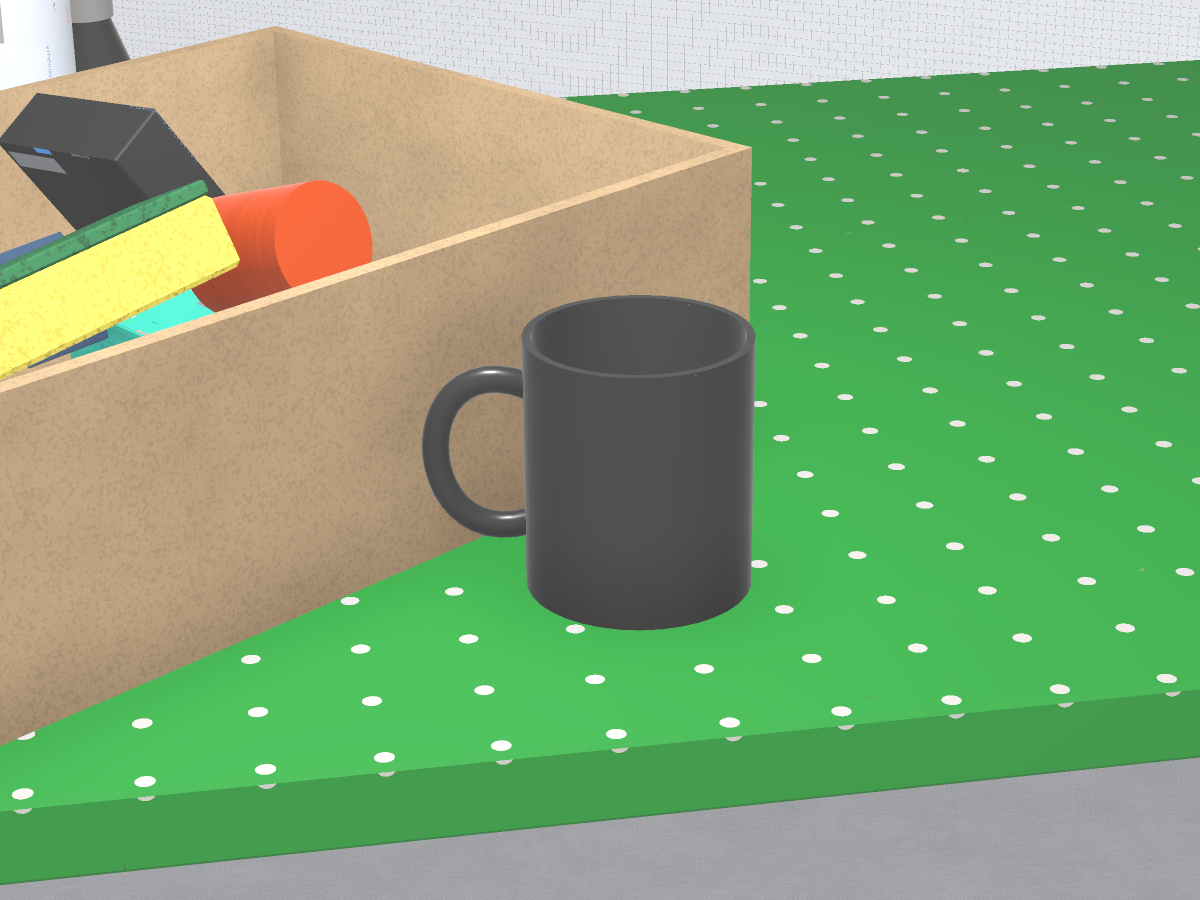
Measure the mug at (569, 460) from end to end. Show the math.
Actual size: about 11.9 cm
Opposite edges: (422, 458), (752, 464)
Size in pixels = sqrt((752 - 422)^2 + (464 - 458)^2) = 330 px
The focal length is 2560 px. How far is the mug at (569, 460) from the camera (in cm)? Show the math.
Depth = focal length * actual size / size in pixels = 2560 * 11.9 / 330 = 92.3 cm
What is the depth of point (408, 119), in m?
1.165
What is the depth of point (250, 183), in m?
1.230
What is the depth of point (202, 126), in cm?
120.0
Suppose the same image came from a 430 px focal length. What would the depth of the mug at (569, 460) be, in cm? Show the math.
Depth = focal length * actual size / size in pixels = 430 * 11.9 / 330 = 15.5 cm
